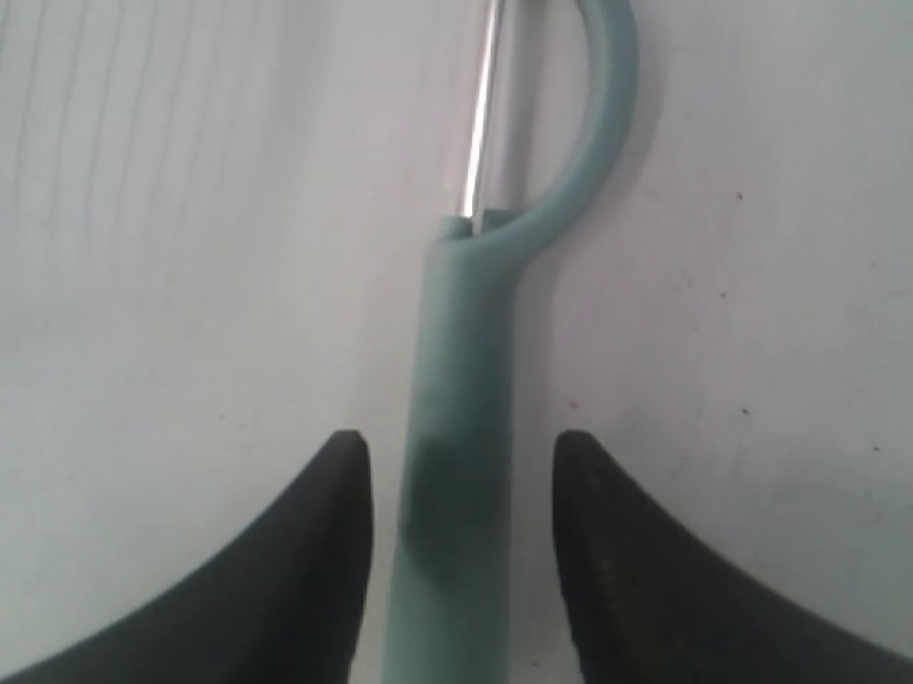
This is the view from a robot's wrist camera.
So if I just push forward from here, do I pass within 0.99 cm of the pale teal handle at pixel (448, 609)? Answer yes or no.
No
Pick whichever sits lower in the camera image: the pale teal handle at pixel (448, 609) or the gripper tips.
The pale teal handle at pixel (448, 609)
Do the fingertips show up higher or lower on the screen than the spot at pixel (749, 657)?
Higher
